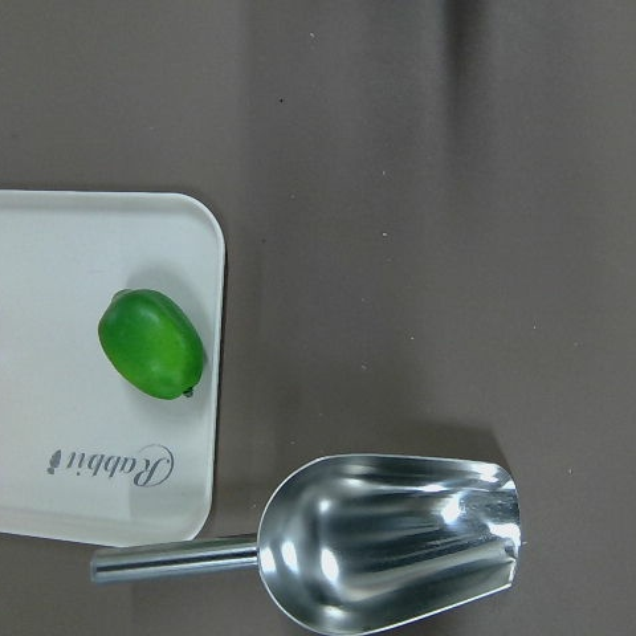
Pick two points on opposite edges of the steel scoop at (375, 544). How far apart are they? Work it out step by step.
Real span ≈ 19.7 cm
Endpoints: (168, 544), (520, 544)
Apparent span = 520 − 168 = 352 px
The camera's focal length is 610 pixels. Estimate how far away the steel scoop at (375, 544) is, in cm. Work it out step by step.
Depth = focal length × real span / apparent span = 610 × 19.7 / 352 = 34.1 cm
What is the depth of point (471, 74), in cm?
35.8
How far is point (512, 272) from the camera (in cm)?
35.4
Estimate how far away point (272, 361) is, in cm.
37.7
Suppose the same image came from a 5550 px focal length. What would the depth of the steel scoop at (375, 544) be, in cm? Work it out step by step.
Depth = focal length × real span / apparent span = 5550 × 19.7 / 352 = 310.6 cm
